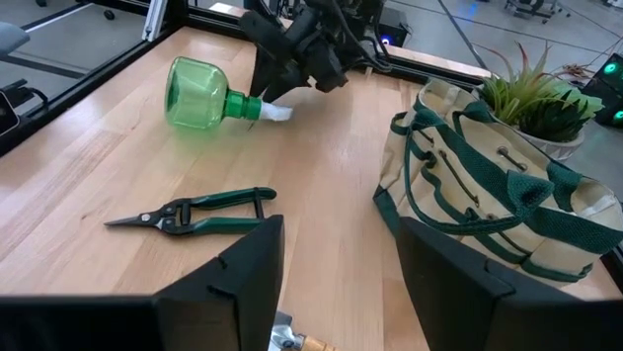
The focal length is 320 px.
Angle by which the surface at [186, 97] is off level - 78°
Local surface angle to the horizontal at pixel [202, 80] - 33°
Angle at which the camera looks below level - 42°
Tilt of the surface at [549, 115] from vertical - 17°
